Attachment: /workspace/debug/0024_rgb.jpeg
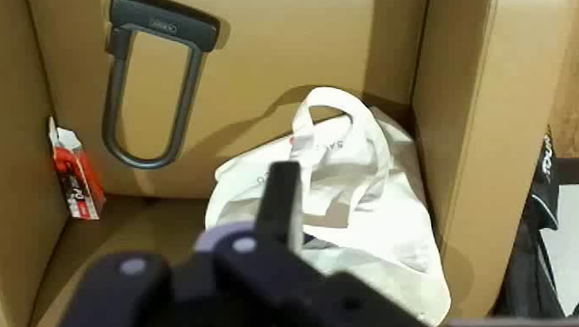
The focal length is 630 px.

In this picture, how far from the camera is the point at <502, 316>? 89.4 cm.
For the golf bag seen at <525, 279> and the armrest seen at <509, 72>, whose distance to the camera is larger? The golf bag.
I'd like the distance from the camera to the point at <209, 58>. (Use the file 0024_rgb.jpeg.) 89.4 cm.
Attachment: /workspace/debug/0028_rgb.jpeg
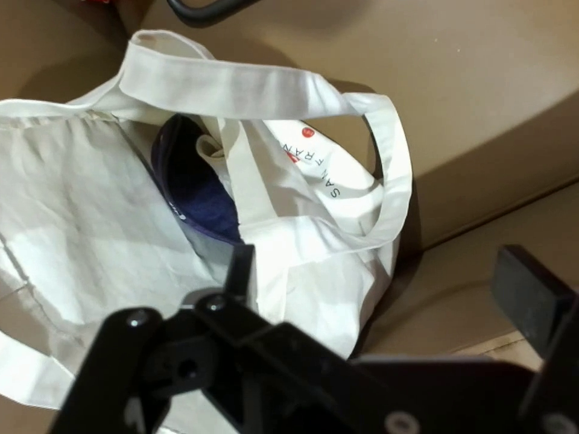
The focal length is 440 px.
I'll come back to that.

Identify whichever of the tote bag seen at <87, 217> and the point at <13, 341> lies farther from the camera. The tote bag seen at <87, 217>.
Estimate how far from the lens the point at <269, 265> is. 26.6 cm.
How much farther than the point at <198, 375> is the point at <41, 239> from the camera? 22.1 cm.
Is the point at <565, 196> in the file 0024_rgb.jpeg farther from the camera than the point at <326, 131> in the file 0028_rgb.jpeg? Yes.
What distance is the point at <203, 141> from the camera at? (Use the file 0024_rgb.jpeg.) 97.9 cm.
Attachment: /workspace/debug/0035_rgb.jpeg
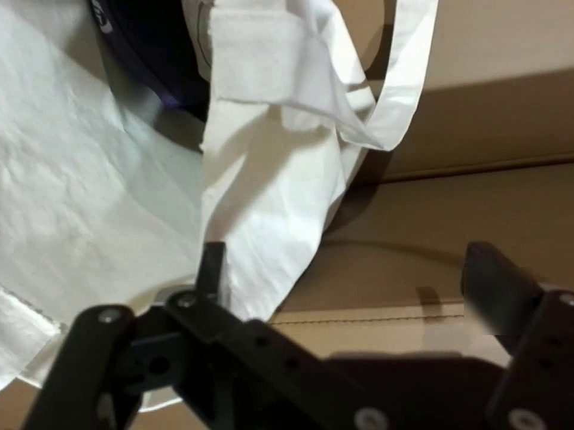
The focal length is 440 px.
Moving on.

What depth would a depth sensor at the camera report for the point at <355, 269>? 27.3 cm.
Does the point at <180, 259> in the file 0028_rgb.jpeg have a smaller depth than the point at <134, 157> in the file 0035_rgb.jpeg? No.
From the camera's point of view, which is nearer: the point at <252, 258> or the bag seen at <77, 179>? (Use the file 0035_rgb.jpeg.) The point at <252, 258>.
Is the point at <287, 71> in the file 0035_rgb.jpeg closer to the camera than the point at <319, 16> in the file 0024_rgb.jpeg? Yes.
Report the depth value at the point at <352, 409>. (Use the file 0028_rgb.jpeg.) 7.2 cm.
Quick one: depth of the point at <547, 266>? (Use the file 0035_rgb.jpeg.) 23.6 cm.
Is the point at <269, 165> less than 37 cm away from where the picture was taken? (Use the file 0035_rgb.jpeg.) Yes.
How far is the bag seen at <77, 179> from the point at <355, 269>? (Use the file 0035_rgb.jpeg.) 18.9 cm.
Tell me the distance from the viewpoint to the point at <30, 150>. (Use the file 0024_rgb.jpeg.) 89.8 cm.
